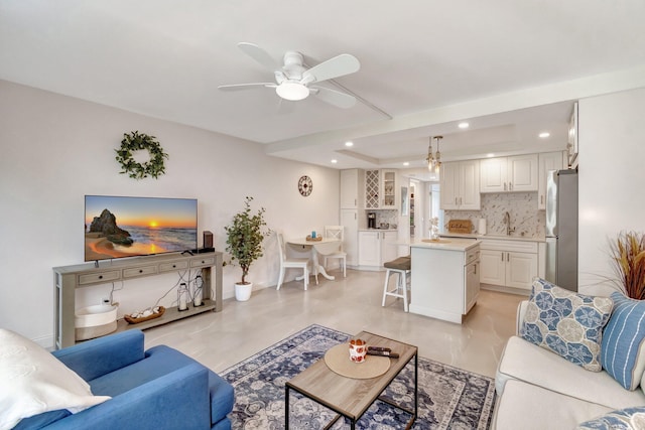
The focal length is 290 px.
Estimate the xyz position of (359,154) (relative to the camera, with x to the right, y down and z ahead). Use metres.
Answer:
(0.69, -1.14, 5.39)

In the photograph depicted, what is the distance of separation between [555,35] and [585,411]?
2.12 meters

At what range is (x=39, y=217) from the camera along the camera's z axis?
2.69 m

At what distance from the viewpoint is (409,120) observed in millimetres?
3275

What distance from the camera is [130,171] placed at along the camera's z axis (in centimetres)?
325

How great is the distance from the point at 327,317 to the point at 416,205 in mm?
5057

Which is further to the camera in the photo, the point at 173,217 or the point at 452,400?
the point at 173,217

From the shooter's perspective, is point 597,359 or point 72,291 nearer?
point 597,359

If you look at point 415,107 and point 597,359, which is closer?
point 597,359

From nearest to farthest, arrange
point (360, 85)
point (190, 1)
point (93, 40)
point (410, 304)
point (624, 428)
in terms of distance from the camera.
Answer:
point (624, 428), point (190, 1), point (93, 40), point (360, 85), point (410, 304)

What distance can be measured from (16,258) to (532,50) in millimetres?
4528

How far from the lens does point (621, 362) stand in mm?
1477

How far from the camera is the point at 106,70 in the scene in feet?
7.54

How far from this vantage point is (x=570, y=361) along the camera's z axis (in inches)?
66.4

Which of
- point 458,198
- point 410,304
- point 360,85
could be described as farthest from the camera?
point 458,198

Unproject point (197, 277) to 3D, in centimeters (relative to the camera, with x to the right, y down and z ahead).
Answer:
(-169, 84, 386)

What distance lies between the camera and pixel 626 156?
89.7 inches

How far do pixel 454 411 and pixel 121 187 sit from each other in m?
3.75

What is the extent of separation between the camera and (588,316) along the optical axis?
5.53 feet

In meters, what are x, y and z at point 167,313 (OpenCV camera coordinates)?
(-1.84, 1.17, 3.40)

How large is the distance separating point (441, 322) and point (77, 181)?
425 cm

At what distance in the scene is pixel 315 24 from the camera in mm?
1708

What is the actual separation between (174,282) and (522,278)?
5.07m
